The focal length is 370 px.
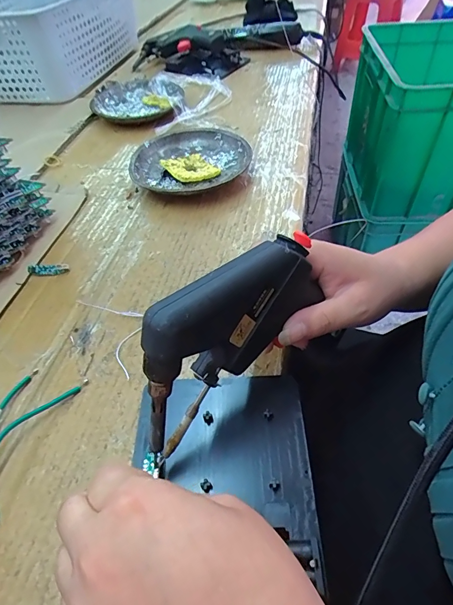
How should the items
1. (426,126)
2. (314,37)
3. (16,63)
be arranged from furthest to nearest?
(426,126), (314,37), (16,63)

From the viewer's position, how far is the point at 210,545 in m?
0.133

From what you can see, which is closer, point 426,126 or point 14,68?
point 14,68

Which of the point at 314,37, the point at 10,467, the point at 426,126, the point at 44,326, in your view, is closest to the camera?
the point at 10,467

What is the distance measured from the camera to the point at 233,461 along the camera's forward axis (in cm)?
24.2

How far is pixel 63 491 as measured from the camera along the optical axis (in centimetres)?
23.7

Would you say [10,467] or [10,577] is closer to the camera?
[10,577]

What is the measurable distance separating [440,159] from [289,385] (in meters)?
0.870

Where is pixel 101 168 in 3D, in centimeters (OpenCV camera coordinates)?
(-16.9, -18.0, 50.3)

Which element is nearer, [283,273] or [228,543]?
[228,543]

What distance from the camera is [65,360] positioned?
303 millimetres

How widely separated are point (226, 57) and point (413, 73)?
2.371 ft

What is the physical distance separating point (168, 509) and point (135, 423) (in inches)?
5.07

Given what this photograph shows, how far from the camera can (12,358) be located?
30.8 cm

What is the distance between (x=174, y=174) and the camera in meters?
0.449

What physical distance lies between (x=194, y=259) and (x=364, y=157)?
3.025 feet

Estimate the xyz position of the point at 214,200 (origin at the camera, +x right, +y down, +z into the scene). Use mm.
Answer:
(-14, -119, 437)

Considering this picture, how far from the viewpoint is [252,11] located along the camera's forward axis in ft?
2.529

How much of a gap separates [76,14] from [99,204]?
36.4 cm

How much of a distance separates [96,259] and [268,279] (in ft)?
0.770

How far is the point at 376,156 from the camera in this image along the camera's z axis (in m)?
0.980

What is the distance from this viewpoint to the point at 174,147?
0.508 m

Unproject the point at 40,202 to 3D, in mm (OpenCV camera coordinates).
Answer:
(-200, -108, 402)
